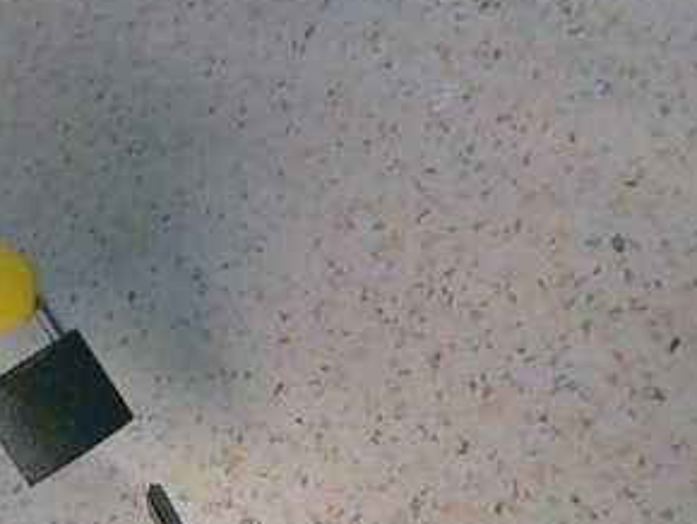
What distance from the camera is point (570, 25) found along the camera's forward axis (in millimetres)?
268

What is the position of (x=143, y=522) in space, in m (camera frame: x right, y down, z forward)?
(-0.060, 0.076, 0.265)

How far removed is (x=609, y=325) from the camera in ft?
0.737

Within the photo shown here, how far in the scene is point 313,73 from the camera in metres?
0.310

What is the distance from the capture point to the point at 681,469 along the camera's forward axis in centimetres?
20.3

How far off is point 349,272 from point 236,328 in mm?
39

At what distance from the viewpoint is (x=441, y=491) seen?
22.6 cm

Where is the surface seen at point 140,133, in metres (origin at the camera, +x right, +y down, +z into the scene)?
(-0.076, -0.047, 0.341)

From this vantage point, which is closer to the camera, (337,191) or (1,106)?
(337,191)

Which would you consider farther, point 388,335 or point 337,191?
point 337,191

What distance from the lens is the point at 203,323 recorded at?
28.7cm

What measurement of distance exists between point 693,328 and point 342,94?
13.3 cm

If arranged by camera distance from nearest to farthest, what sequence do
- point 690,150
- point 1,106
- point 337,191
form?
point 690,150 < point 337,191 < point 1,106

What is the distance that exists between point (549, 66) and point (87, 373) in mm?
148

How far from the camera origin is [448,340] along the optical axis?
0.799 feet

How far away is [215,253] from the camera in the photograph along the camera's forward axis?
11.69 inches

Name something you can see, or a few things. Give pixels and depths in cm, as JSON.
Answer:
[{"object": "padlock", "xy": [51, 405], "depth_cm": 22.5}]

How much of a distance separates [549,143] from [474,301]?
0.047m
